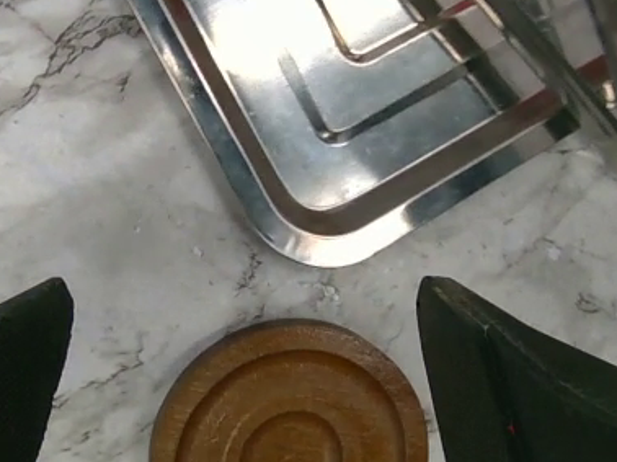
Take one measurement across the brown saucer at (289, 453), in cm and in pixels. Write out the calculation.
Actual size: about 10.8 cm
Edges: (150, 458), (426, 458)
Size in pixels = 426 - 150 = 276 px
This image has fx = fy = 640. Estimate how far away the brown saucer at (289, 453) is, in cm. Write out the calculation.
Depth = focal length * actual size / size in pixels = 640 * 10.8 / 276 = 25.0 cm
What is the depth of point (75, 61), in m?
0.23
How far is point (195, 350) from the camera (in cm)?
24.2
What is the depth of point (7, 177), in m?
0.22
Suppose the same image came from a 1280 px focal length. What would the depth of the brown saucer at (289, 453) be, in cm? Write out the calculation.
Depth = focal length * actual size / size in pixels = 1280 * 10.8 / 276 = 50.1 cm
